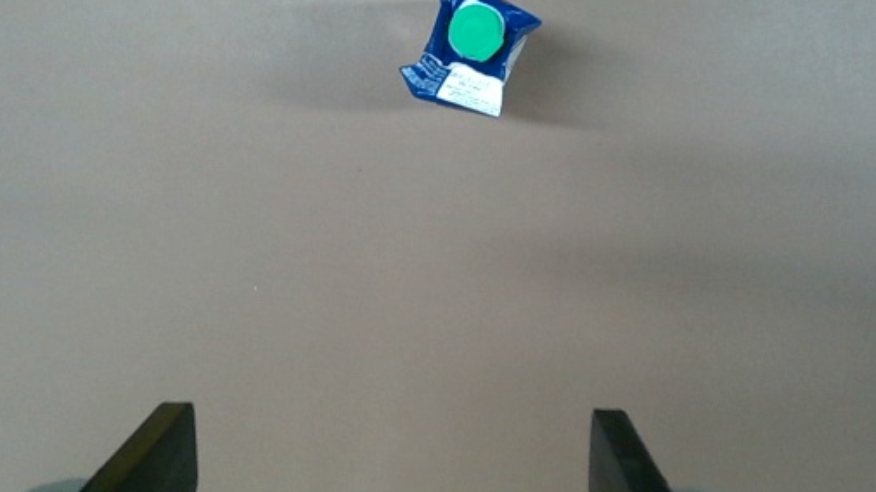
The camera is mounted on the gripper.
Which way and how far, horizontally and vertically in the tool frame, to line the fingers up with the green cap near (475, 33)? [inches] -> 1.3 in right, 5.3 in up.
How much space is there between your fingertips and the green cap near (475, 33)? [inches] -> 10.9 in.
